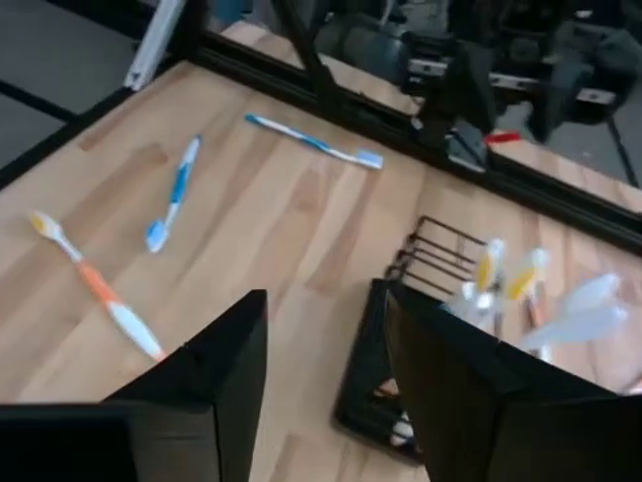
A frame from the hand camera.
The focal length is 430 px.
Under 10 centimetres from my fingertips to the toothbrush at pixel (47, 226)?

nope

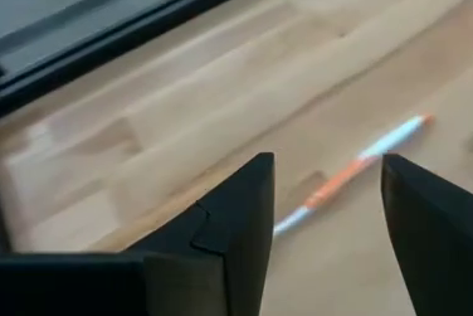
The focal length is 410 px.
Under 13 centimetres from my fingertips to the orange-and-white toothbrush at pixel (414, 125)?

nope

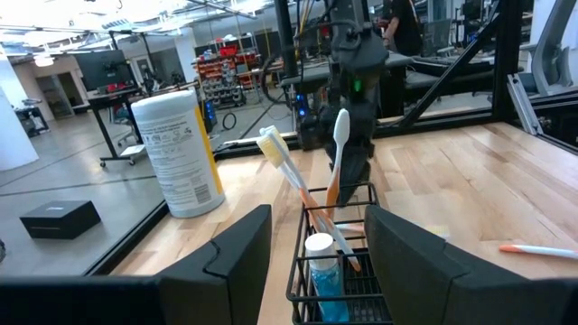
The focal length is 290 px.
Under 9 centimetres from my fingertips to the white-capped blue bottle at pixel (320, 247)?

nope

